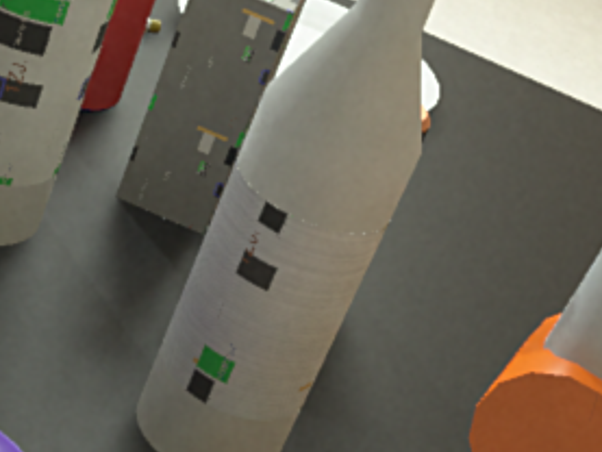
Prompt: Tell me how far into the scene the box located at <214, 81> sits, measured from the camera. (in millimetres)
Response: 945

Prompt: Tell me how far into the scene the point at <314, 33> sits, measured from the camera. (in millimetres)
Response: 1334

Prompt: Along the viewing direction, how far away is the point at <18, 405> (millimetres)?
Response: 779

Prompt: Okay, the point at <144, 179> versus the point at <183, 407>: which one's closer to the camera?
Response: point at <183, 407>

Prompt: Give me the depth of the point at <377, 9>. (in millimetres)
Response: 697

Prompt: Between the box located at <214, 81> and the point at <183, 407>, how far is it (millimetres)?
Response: 242

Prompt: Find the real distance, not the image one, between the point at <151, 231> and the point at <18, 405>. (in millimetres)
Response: 214

